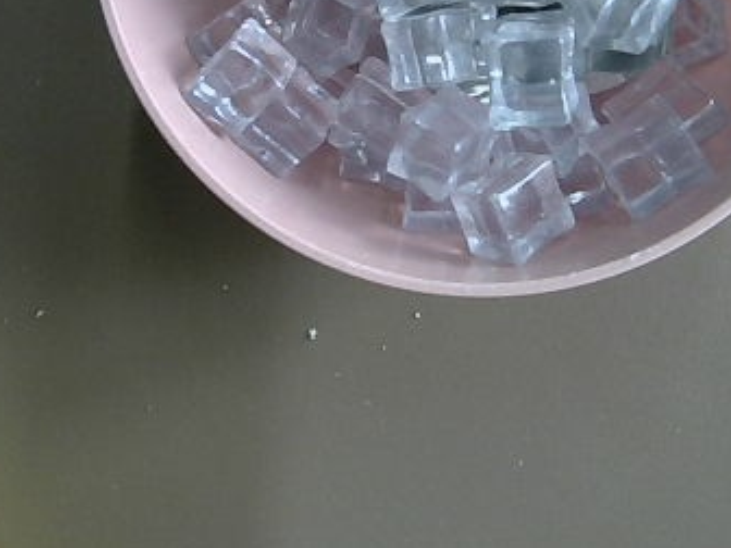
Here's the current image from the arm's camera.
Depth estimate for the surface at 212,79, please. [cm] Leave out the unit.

27.8

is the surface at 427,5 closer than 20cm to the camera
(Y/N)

N

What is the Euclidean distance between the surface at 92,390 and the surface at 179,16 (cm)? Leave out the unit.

14.4

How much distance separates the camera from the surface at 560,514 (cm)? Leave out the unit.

36.5

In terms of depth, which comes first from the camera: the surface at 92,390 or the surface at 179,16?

surface at 179,16

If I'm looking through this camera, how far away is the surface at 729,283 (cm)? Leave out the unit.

35.7

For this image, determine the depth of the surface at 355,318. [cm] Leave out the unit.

35.9

